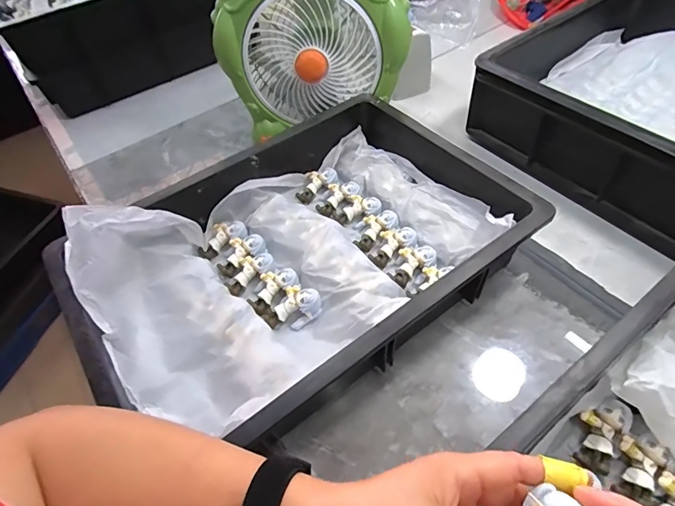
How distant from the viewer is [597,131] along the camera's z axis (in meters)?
0.474

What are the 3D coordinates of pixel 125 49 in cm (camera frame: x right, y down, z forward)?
(-41.5, -39.8, 82.9)

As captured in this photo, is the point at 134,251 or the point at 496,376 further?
the point at 134,251

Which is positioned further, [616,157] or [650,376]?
[616,157]

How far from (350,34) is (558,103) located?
10.40 inches

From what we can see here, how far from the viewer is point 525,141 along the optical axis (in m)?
0.557

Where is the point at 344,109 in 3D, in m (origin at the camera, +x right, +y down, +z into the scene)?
(0.010, -0.188, 0.556)

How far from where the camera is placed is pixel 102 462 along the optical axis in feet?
0.847

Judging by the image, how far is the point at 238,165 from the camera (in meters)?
0.511

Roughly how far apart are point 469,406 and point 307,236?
0.252 metres

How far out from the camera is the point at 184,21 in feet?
2.807

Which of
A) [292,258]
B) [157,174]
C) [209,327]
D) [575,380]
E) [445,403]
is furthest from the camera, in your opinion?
[157,174]

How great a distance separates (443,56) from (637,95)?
1.085ft

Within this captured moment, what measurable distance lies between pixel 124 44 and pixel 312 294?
0.696 meters

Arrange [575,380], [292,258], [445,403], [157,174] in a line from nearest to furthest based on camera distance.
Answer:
[575,380] → [445,403] → [292,258] → [157,174]

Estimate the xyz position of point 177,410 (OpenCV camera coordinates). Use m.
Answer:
(-0.149, 0.146, 0.392)

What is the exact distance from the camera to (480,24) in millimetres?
827

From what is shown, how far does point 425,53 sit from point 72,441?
68.1cm

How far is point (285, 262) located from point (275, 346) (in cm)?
12.2

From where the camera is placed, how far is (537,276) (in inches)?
19.01

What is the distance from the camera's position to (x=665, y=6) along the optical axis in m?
0.651

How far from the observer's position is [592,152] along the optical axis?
488 mm

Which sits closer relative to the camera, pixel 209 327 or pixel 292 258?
pixel 209 327
